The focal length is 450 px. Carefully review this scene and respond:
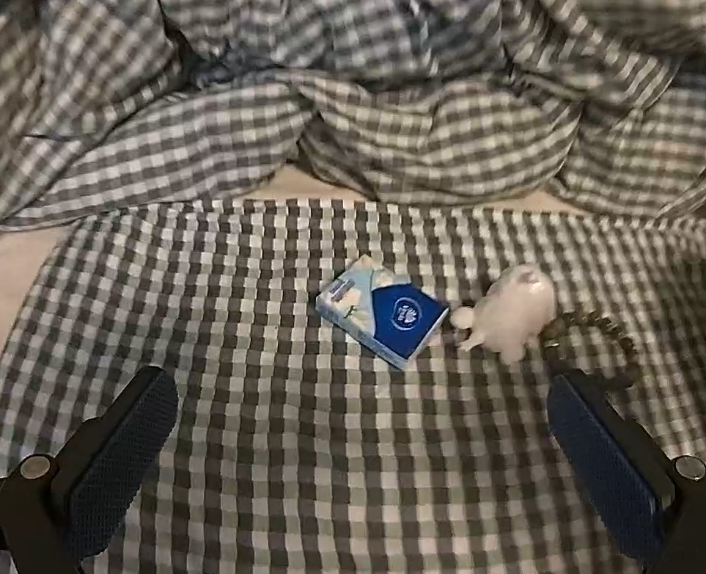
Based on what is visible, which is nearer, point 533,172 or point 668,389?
point 668,389

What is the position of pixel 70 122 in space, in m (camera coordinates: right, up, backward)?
(-0.220, 0.121, -0.283)

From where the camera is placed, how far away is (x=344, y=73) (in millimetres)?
340

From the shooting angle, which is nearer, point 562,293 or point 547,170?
point 562,293

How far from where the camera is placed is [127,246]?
0.326 m

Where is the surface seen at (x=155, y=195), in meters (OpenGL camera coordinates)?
(-0.162, 0.072, -0.340)

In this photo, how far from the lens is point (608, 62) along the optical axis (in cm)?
28.4

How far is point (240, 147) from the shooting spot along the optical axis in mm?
339

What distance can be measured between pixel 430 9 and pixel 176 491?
360mm

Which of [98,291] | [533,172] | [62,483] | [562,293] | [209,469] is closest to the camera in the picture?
[62,483]

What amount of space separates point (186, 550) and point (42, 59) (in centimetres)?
35.3

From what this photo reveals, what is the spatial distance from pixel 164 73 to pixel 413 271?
0.278m

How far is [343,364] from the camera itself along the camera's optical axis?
293mm

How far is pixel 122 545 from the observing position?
0.201 meters

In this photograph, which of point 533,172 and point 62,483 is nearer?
point 62,483

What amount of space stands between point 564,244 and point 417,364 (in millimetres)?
179

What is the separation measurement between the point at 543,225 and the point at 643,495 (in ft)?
1.134

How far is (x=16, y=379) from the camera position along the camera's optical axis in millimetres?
240

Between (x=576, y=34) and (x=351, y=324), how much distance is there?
0.278 m

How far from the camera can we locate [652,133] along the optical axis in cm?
34.4

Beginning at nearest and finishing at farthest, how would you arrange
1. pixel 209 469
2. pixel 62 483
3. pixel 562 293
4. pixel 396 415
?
1. pixel 62 483
2. pixel 209 469
3. pixel 396 415
4. pixel 562 293

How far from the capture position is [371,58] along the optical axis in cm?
32.4

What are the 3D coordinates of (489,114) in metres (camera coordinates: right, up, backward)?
(0.115, 0.143, -0.349)
